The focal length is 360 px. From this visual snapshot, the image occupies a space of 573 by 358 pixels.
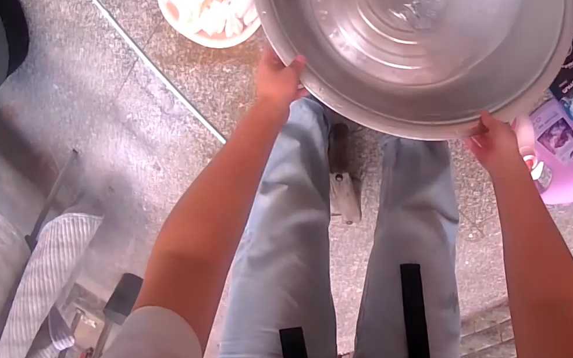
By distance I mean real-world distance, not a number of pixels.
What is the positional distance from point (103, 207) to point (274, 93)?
130.1cm

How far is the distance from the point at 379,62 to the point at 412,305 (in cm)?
45.2

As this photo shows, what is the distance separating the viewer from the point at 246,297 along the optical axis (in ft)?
1.66

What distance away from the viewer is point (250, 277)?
1.718ft

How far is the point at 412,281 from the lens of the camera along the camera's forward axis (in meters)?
0.50

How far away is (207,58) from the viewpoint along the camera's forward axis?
0.89 metres

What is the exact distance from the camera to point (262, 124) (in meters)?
0.41

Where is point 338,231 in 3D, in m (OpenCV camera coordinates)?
(0.179, 0.184, 1.235)

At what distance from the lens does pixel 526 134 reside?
653 mm

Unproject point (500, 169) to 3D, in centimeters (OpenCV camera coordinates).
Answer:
(27.8, -0.7, 40.9)

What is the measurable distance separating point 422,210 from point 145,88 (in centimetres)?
83.8

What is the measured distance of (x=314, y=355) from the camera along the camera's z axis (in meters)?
0.45

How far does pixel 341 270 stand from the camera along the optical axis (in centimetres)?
137.3

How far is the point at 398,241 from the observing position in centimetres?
55.2

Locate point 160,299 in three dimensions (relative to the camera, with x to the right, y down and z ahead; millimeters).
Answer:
(-110, 104, 283)
